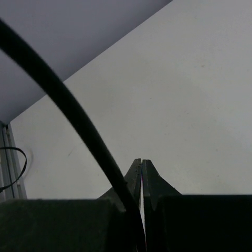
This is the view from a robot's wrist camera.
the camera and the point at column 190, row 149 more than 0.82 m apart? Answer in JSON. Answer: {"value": false}
